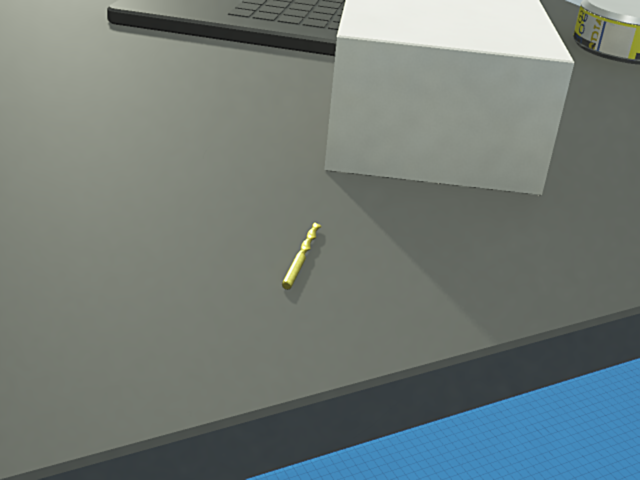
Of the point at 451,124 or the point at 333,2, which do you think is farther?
the point at 333,2

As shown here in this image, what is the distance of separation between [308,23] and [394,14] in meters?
0.191

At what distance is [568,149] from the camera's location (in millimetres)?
481

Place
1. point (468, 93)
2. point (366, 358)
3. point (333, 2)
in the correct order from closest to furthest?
point (366, 358) → point (468, 93) → point (333, 2)

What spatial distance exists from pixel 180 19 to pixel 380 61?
254 millimetres

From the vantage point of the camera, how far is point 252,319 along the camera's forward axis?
312 millimetres

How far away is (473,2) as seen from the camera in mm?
471

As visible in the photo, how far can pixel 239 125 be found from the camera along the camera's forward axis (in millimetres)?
471

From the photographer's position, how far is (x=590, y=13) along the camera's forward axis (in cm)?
64.4

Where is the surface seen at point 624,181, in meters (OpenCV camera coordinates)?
(0.164, -0.031, 0.449)

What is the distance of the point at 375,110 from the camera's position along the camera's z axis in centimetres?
40.9

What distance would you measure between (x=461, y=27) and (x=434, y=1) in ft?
0.163

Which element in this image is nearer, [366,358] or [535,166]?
[366,358]

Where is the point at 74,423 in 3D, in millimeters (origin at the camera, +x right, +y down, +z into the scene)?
(-75, 56, 257)

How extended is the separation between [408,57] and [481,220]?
3.33 inches

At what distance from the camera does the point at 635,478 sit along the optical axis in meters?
1.580

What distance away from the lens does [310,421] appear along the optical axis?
11.06 inches

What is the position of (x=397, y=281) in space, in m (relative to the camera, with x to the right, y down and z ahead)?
(0.032, 0.017, 0.343)

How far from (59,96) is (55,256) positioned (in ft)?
0.586

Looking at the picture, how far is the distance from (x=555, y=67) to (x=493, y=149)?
0.049 metres

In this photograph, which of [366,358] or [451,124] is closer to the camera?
[366,358]

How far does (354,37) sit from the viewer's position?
1.289 feet

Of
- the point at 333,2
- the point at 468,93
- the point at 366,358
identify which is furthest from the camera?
the point at 333,2
